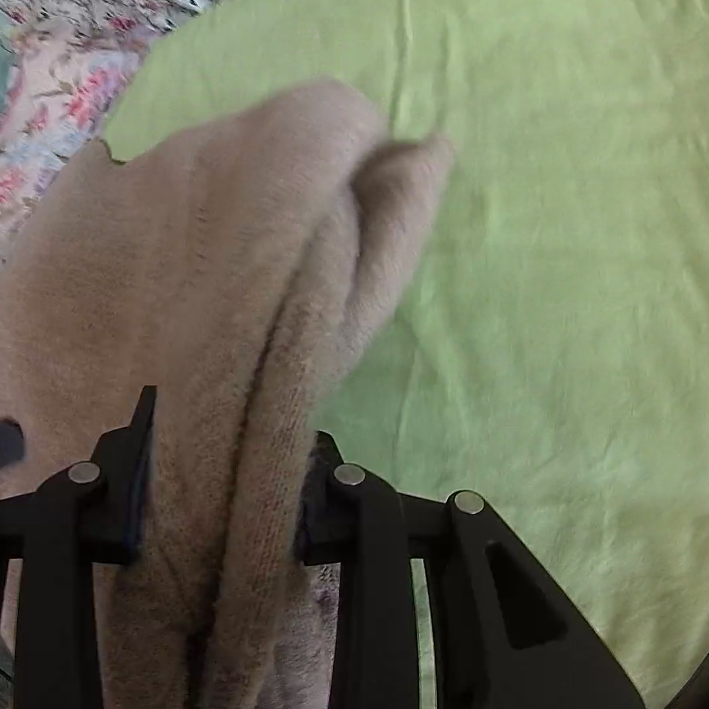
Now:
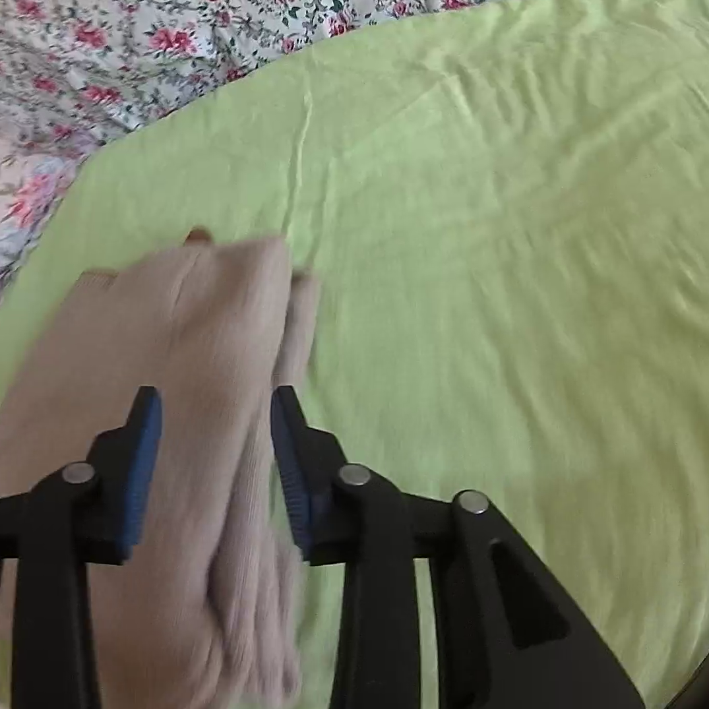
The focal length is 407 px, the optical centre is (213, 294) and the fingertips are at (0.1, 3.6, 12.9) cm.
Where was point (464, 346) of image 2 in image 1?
[661, 275]
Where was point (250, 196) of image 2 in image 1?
[347, 59]
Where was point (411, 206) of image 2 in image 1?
[564, 75]
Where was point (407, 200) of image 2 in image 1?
[557, 67]
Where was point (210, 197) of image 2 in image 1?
[297, 66]
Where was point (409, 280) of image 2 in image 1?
[578, 168]
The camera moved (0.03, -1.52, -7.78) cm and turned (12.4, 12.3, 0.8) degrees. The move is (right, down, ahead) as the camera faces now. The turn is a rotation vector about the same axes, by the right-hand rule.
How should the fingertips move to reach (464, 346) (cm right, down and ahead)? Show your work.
In image 1: (661, 275)
Lens distortion: too large to triangulate
Depth ≈ 17.2 cm
Right of the camera ≈ 12.4 cm
Down from the camera ≈ 2.6 cm
Offset = (right, down, depth) - fingertips = (12.4, 2.6, 17.2) - (0.1, 3.6, 12.9) = (12.3, -1.0, 4.3) cm
Between the fingers? no
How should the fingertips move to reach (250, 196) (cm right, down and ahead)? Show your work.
In image 1: (347, 59)
Lens distortion: too large to triangulate
Depth ≈ 32.8 cm
Right of the camera ≈ 3.1 cm
Down from the camera ≈ -8.1 cm
Offset = (right, down, depth) - fingertips = (3.1, -8.1, 32.8) - (0.1, 3.6, 12.9) = (3.0, -11.7, 19.9) cm
Between the fingers? no
